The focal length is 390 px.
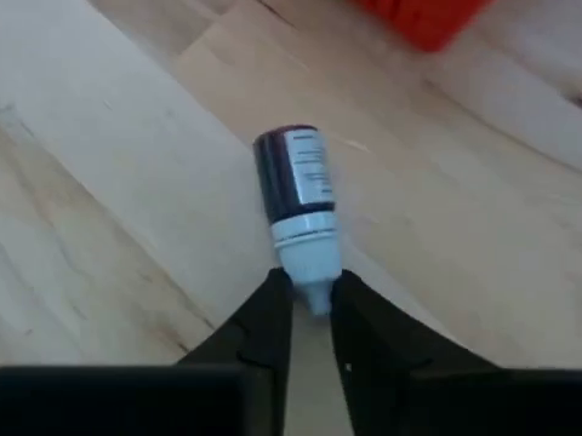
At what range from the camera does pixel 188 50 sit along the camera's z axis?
0.405 ft

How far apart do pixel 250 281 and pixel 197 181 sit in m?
0.034

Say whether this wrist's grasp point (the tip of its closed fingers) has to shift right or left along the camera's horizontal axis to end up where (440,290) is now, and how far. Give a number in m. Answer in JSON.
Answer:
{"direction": "right", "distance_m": 0.035}

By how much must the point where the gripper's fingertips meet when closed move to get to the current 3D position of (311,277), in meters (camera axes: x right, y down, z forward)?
(-0.001, -0.005, -0.013)

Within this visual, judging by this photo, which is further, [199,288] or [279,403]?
[199,288]

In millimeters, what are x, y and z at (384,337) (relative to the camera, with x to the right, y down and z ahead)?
(16, 21, 68)

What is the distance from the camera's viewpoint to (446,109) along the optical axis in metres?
0.118

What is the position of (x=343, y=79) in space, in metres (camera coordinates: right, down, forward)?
(0.016, -0.042, 0.121)

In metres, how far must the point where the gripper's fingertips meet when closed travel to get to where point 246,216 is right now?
0.028

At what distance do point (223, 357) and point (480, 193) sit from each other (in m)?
0.089

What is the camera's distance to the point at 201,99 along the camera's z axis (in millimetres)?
121

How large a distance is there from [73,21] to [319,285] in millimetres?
117

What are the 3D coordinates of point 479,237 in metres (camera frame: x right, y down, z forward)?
(0.053, 0.006, 0.112)

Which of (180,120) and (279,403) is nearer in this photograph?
(279,403)

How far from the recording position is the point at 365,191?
0.376 feet

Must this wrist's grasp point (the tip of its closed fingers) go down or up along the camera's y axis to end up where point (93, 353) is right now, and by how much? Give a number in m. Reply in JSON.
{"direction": "down", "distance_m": 0.019}

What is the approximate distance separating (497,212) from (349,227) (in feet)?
0.137

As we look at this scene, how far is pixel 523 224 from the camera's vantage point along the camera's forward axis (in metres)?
0.112

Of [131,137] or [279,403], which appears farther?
[131,137]

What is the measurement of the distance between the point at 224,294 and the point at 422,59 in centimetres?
9.2

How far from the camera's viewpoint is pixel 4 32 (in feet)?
0.416

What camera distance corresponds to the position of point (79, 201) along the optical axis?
11.6cm

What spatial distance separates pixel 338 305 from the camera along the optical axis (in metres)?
0.092

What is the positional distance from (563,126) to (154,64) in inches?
4.89

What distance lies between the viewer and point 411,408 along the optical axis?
5.7 cm
